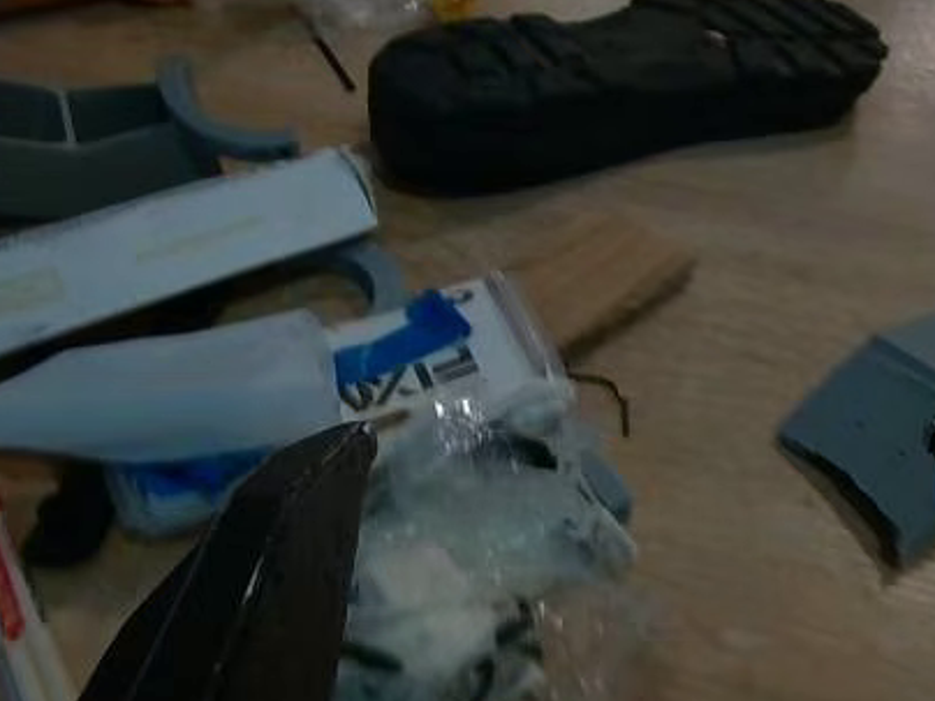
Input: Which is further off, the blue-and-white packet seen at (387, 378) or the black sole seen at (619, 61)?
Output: The black sole.
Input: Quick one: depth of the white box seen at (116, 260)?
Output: 26 cm.
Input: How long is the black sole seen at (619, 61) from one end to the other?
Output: 19 cm.
